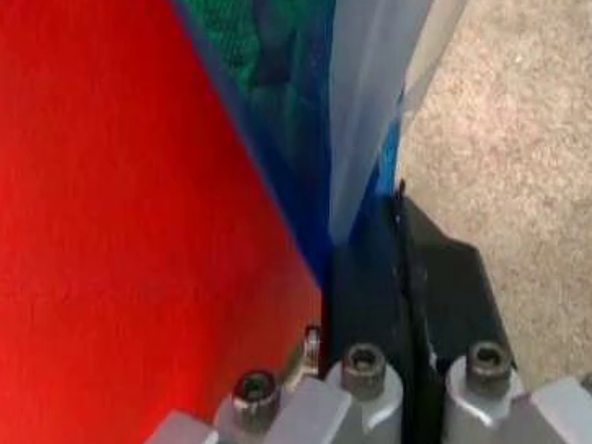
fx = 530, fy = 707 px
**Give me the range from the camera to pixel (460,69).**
around 19.8 in

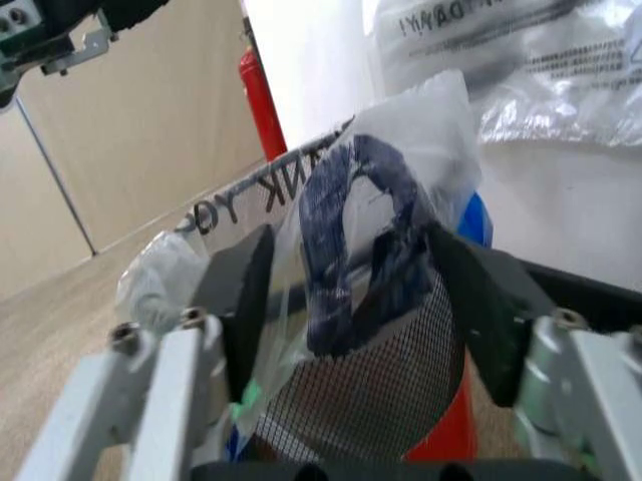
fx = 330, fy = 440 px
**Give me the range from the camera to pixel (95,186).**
around 80.7 in

